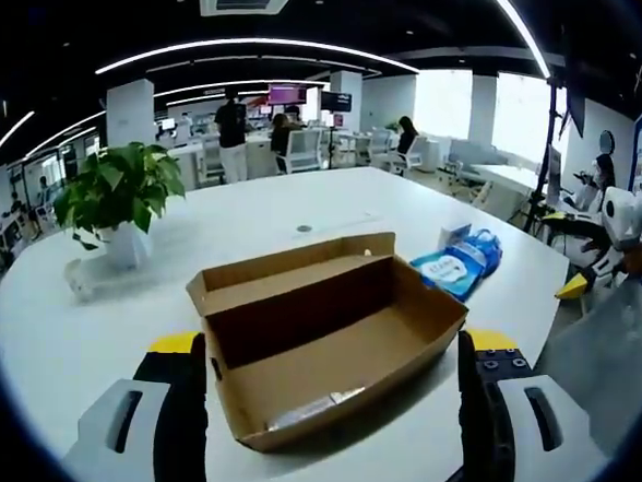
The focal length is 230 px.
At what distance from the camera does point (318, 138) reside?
9.021 feet

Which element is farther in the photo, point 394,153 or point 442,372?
point 394,153

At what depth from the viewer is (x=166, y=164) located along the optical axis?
0.463m

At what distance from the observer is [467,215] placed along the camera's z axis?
2.342 feet

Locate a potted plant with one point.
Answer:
(116,197)

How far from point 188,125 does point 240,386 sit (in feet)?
18.674

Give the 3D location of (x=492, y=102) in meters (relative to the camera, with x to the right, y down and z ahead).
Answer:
(3.624, -2.939, 3.204)

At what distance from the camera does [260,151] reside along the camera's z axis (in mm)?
2893

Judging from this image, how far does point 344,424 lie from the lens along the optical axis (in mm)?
202

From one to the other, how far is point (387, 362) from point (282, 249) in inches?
13.40

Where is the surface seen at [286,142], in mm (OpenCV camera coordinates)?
(-424, -1174, 2581)

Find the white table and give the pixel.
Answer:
(63,344)

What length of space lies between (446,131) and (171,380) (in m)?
5.968

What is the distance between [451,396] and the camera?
0.214 meters

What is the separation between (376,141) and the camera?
3.758 meters

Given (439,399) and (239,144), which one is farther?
(239,144)

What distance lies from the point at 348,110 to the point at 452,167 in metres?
2.274

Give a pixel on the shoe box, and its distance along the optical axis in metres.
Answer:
(331, 339), 0.315 metres

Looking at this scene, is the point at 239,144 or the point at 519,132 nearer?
the point at 239,144

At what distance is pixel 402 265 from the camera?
33.1 cm
